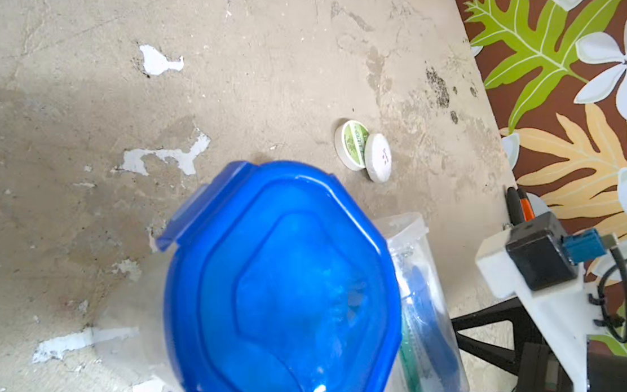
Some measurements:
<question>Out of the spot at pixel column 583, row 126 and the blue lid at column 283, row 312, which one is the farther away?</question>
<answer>I think the spot at pixel column 583, row 126.</answer>
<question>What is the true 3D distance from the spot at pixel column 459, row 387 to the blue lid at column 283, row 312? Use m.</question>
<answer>Looks like 0.237 m.</answer>
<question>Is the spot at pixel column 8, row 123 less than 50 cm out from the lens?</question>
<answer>yes</answer>
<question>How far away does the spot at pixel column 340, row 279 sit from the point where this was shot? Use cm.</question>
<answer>Around 12.4 cm.</answer>
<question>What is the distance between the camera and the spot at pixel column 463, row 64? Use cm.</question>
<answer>About 60.4 cm from the camera.</answer>
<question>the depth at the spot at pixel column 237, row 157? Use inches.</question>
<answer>That's 11.5 in.</answer>
